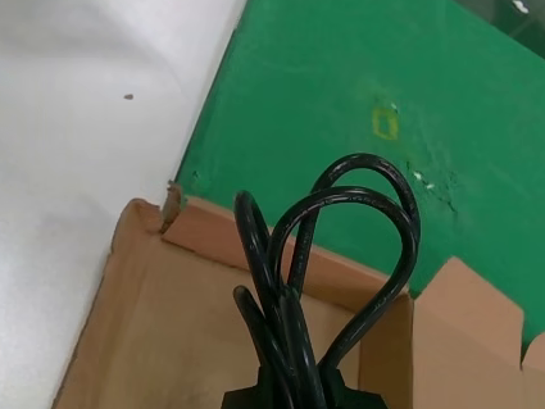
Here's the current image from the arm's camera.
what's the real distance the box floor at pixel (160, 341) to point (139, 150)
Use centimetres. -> Somewhere around 14.3 cm.
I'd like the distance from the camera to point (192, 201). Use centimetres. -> Roughly 30.5 cm from the viewpoint.
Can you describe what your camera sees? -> A looped black cable is held over an open brown cardboard box, with a scuffed green surface and a pale grey surface behind it.
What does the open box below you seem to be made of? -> Brown cardboard
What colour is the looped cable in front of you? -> Black
